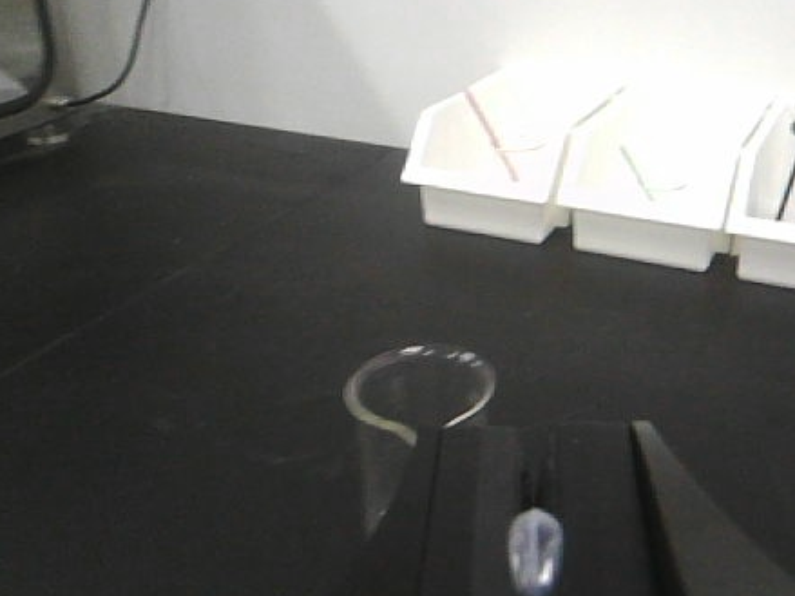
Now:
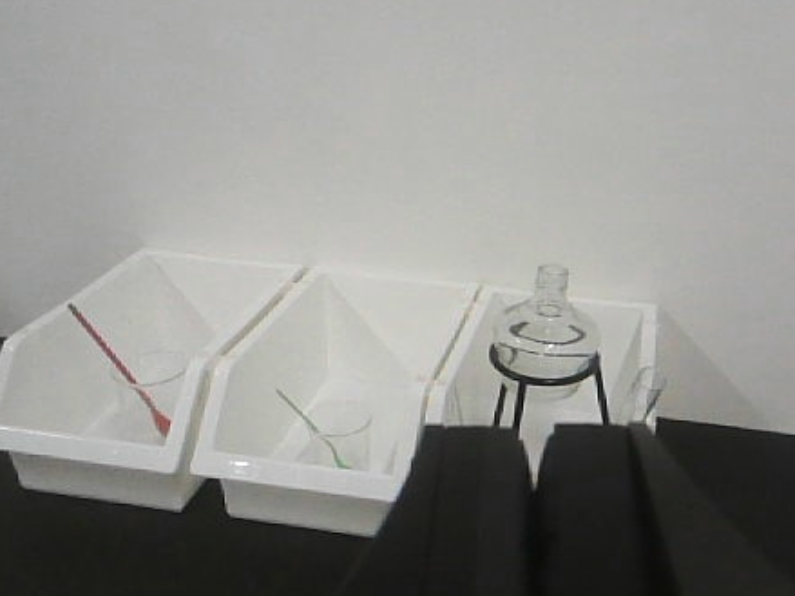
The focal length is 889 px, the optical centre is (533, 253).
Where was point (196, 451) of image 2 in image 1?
[561, 189]
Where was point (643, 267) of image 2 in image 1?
out of view
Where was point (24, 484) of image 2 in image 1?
[426, 220]
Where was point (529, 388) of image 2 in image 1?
out of view
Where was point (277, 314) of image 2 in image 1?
[612, 108]
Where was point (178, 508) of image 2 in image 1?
[539, 241]
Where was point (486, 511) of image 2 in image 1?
on the gripper
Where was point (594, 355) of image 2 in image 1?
out of view
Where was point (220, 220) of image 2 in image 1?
[561, 45]
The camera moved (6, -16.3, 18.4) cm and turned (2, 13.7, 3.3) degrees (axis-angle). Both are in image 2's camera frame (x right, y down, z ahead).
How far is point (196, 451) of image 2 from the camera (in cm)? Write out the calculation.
Same point in image 1: (561, 189)
Lens distortion: small
Without the rotation = (561, 189) rotated by (-2, -13.7, -3.3) degrees = (343, 224)
Shift in y = 224 - 451 = -227 px
Pixels from centre = 224 - 253 = -29 px
Depth = (focal length * move down - pixels from centre * move ahead) / shift = (889 * (-16.3) - (-29) * 18.4) / (-227) = (-14490.7 - (-533.6)) / (-227) = -13957.1 / (-227) = 61.5 cm
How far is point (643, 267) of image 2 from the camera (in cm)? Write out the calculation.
Same point in image 1: out of view, so can't triangulate
Estimated depth ≈ 75.1 cm
